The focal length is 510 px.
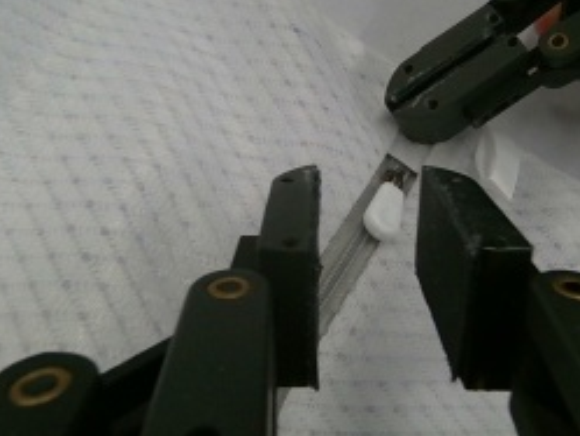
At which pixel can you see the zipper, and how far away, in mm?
[355,250], 141 mm

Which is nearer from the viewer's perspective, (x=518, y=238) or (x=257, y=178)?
(x=518, y=238)

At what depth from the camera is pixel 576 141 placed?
0.619 feet

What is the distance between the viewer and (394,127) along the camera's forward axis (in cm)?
16.1

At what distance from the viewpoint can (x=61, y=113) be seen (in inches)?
5.15

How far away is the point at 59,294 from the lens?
0.116m

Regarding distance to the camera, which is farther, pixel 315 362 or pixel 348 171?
pixel 348 171

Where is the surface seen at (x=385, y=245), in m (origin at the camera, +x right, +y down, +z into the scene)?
(0.028, 0.008, 0.145)

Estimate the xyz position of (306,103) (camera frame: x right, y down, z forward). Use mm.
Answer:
(5, -35, 155)

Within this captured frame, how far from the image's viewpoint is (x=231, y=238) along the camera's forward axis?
13.2 cm

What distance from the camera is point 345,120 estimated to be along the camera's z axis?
0.156 meters

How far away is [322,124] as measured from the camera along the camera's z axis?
0.153m

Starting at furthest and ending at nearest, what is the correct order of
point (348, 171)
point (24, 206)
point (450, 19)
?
1. point (450, 19)
2. point (348, 171)
3. point (24, 206)

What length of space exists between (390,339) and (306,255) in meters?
0.069

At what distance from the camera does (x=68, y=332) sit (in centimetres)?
11.3

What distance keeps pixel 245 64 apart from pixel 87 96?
0.046m

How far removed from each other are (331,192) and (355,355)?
4.6cm
